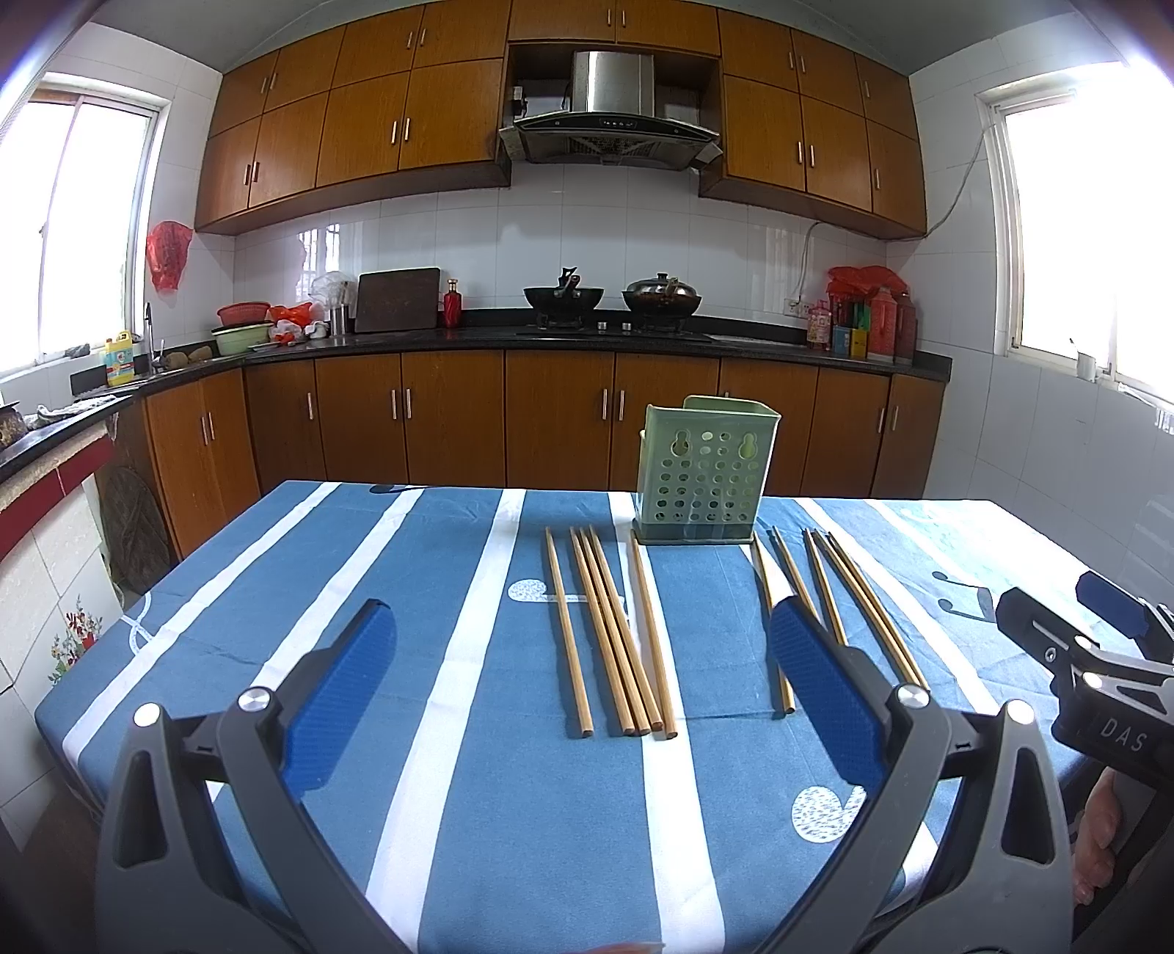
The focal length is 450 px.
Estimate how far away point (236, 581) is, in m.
0.329
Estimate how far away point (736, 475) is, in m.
0.437
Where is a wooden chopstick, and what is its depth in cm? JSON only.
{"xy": [556, 574], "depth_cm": 39.7}
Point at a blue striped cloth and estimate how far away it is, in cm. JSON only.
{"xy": [491, 829], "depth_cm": 17.1}
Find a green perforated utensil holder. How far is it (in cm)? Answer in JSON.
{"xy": [703, 452], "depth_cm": 42.4}
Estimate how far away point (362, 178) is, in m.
1.399
